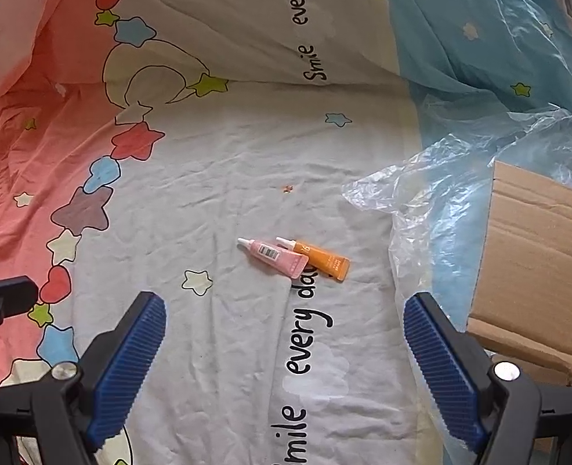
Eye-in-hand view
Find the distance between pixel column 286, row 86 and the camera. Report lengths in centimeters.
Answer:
49.5
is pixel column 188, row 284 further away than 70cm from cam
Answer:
No
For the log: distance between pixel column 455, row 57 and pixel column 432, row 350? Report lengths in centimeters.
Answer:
46.8
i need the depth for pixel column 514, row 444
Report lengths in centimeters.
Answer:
5.2
